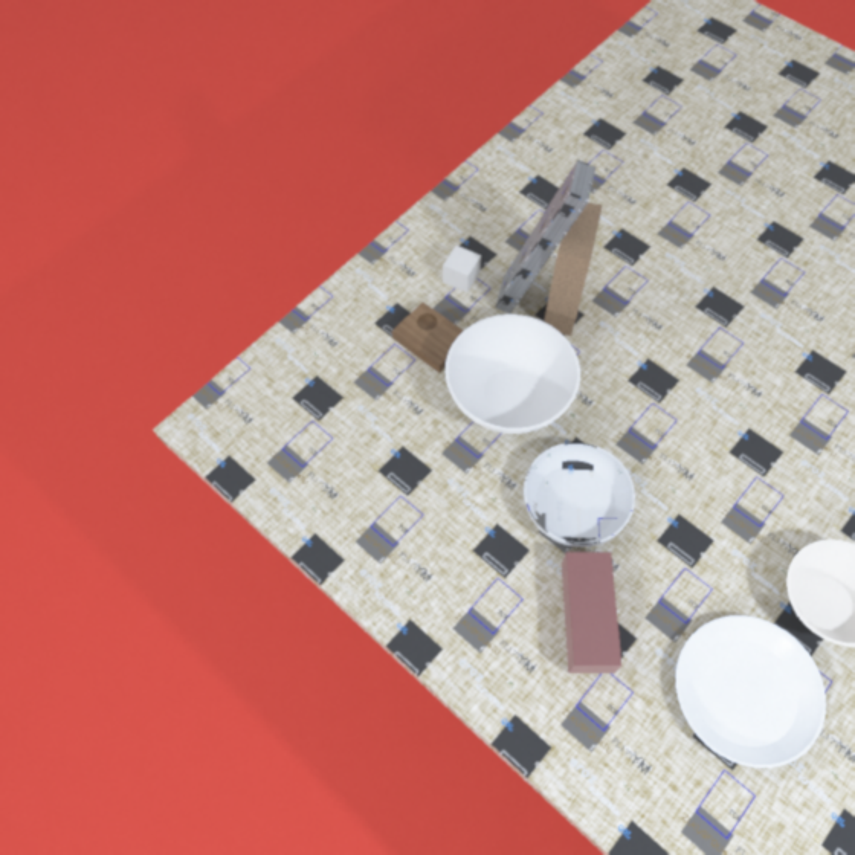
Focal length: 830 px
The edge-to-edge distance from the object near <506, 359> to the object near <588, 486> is 2.6 cm.
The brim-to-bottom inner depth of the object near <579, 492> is 2.9 cm.
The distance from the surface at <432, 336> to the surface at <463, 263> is 11.1 cm.
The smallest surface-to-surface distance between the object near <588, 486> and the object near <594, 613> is 1.1 cm.
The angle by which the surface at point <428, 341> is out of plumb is 90°.
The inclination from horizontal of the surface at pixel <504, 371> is 5°.
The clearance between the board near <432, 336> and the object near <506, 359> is 2.0 cm.
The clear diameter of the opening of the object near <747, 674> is 14.8 cm.
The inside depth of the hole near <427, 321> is 1.0 cm.
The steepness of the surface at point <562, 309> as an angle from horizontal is 90°.
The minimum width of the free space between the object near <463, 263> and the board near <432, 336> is 5.2 cm.
